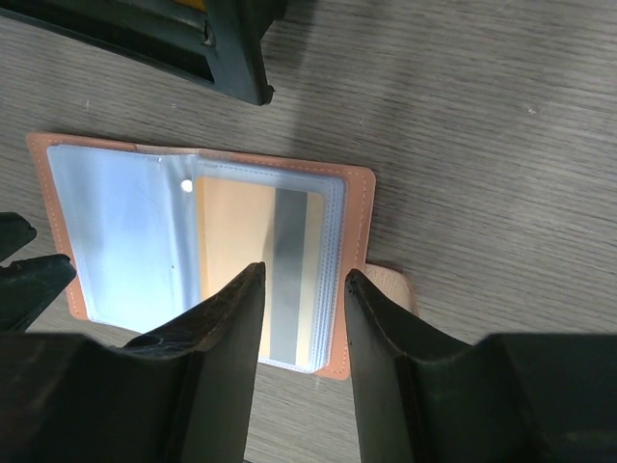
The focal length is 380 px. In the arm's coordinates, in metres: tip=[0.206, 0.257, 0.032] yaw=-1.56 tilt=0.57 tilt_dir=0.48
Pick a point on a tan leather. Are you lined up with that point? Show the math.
Tan leather: at (359, 177)
Spot straight below the gripper: (309, 266)
Error right in the image: about 0.018 m
Error up in the image: about 0.037 m
Image right, in the arm's axes = (cos(yaw), sin(yaw)) = (cos(-1.56), sin(-1.56)) = (0.011, -1.000)
Image up, in the arm's axes = (-sin(yaw), cos(yaw)) = (1.000, 0.011)
Move = error right * image right + error up * image up = 0.018 * (0.011, -1.000) + 0.037 * (1.000, 0.011) = (0.037, -0.018) m
New position = tip + move = (0.206, 0.257) + (0.037, -0.018) = (0.243, 0.239) m
Length of the move = sqrt(0.037^2 + (-0.018)^2) = 0.041 m
Lined up (within 0.02 m)? 0.041 >= 0.02, so no
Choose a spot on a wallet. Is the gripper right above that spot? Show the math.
Wallet: at (157, 224)
Spot straight below the gripper: (309, 266)
Error right in the image: about -0.070 m
Error up in the image: about 0.012 m
Image right, in the arm's axes = (cos(yaw), sin(yaw)) = (cos(-1.56), sin(-1.56)) = (0.011, -1.000)
Image up, in the arm's axes = (-sin(yaw), cos(yaw)) = (1.000, 0.011)
Move = error right * image right + error up * image up = -0.070 * (0.011, -1.000) + 0.012 * (1.000, 0.011) = (0.011, 0.070) m
New position = tip + move = (0.206, 0.257) + (0.011, 0.070) = (0.217, 0.327) m
Length of the move = sqrt(0.011^2 + 0.070^2) = 0.071 m
Lined up (within 0.02 m)? 0.071 >= 0.02, so no
